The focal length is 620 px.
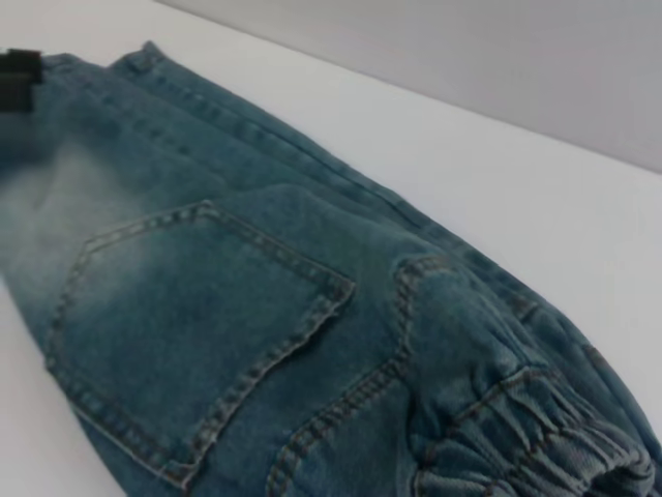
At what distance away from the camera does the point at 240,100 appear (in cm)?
44.5

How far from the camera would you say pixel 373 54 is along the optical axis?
0.440 meters

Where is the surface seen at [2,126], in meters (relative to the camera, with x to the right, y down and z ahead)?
(-0.220, -0.081, 0.415)

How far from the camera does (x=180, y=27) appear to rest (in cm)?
53.6

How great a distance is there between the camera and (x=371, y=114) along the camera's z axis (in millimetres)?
425

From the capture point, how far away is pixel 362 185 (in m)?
0.375

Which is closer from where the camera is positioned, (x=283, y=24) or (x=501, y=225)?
(x=501, y=225)

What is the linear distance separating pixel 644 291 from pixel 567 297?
3.7 cm

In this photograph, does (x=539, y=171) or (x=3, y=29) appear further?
(x=3, y=29)

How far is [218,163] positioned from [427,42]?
15.3cm

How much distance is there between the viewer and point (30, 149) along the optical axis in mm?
407

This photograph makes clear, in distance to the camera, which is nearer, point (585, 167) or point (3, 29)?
point (585, 167)

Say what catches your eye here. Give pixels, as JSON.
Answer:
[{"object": "bunched waist", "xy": [537, 435]}, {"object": "back pocket", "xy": [197, 310]}]

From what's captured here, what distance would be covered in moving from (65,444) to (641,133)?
338 millimetres

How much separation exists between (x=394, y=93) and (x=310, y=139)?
0.072 metres

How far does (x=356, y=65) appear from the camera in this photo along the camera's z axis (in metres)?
0.460

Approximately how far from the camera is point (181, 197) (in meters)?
0.373

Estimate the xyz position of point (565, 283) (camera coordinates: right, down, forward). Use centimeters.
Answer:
(11.4, 1.7, 31.7)
